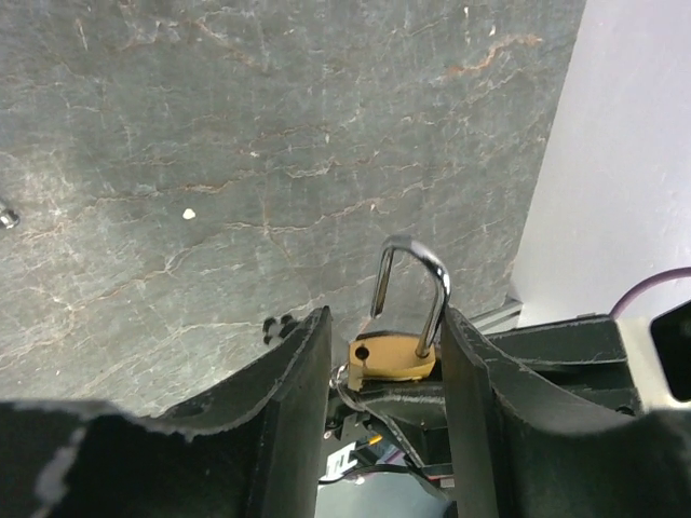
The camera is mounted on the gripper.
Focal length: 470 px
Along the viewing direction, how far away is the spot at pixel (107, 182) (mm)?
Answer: about 252 mm
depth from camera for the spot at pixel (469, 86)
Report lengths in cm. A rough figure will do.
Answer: about 43 cm
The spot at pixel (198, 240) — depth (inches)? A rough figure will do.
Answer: about 12 in
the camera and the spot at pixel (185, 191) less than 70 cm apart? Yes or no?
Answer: yes
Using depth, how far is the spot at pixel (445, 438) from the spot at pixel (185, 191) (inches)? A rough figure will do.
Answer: about 8 in
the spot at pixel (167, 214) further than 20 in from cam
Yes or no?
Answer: no
